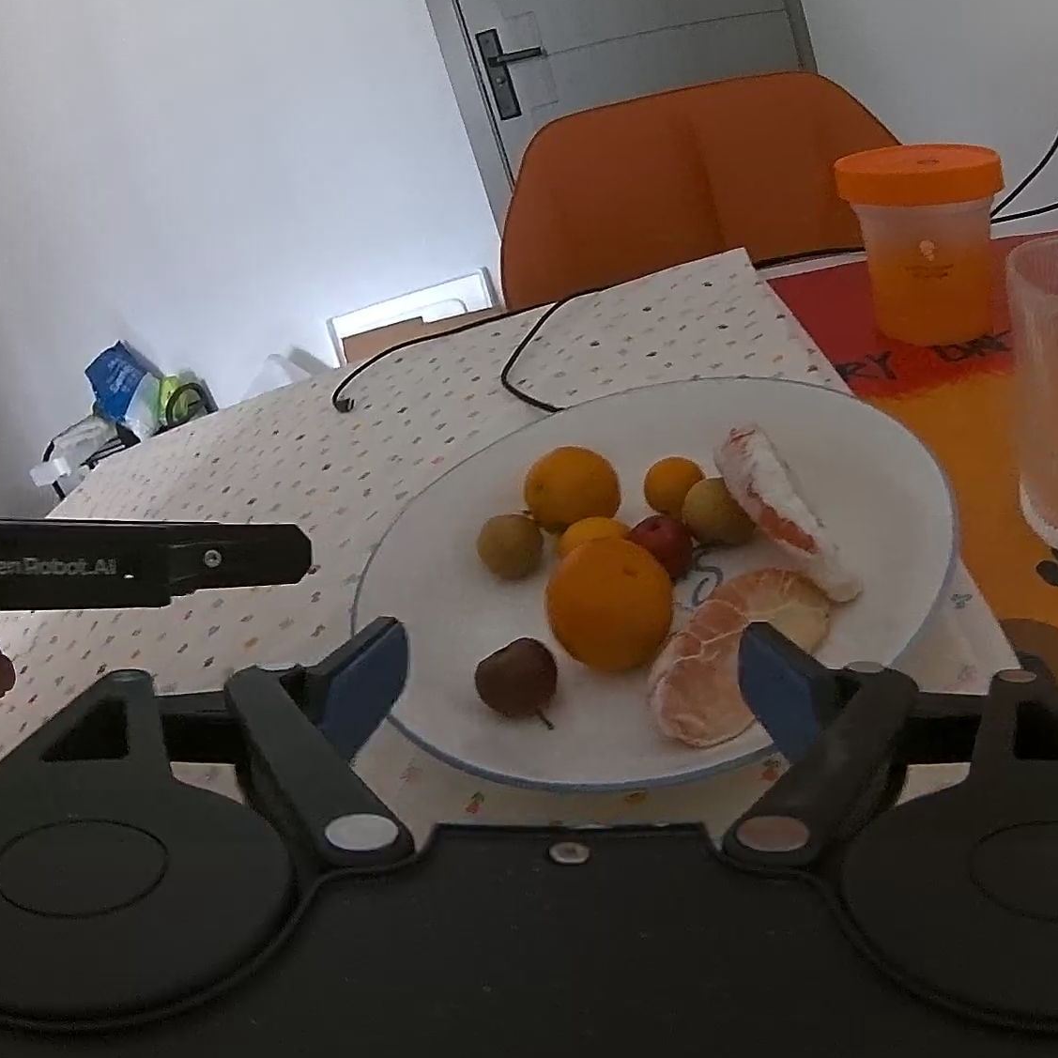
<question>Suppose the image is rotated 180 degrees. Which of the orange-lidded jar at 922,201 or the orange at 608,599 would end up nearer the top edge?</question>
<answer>the orange</answer>
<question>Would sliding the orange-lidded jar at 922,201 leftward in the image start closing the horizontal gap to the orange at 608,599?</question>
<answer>yes</answer>
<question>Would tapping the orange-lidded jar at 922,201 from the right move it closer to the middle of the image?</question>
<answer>yes</answer>
